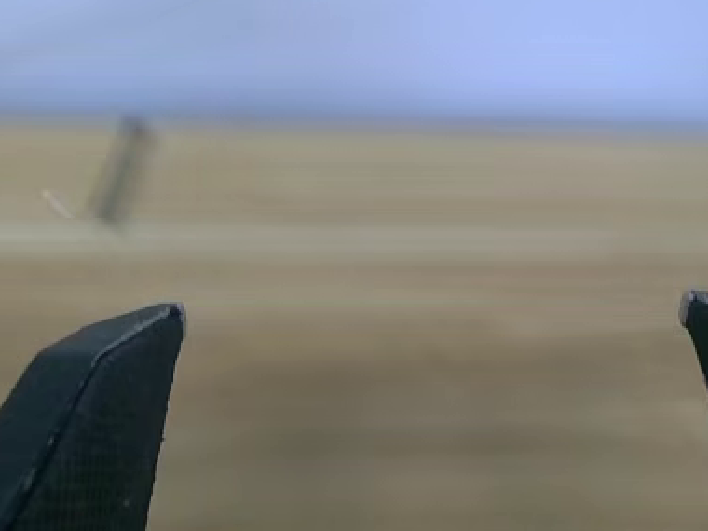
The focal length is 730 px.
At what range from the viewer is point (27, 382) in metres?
0.073

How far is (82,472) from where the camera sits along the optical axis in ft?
0.228

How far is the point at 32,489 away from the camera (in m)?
0.061

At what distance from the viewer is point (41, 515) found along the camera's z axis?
62 mm

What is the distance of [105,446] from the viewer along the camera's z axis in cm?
7.4

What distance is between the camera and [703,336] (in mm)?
97

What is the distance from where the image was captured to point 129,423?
0.270 ft

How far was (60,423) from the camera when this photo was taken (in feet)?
0.219

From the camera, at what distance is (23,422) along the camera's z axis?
2.66 inches
